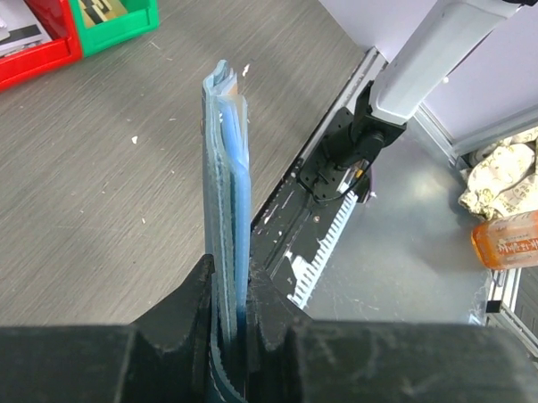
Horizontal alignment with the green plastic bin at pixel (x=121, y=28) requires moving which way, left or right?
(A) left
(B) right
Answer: (A)
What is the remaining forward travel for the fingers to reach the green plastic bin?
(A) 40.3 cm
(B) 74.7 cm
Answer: (A)
